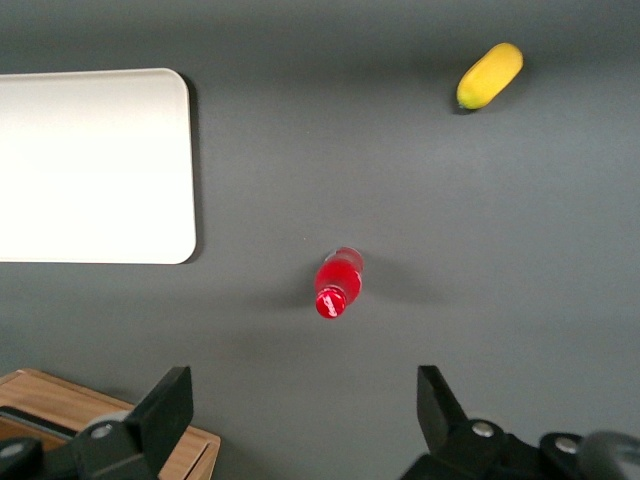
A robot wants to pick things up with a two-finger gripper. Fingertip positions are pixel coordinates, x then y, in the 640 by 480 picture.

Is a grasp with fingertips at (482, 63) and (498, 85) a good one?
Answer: No

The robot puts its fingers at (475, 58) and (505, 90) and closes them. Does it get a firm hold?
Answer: Yes

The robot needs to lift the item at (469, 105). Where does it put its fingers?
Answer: [[467, 61], [503, 98]]

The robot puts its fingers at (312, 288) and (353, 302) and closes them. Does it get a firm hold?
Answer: Yes

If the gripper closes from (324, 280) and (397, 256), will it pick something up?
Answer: No

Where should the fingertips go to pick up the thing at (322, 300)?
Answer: [[309, 273], [361, 307]]

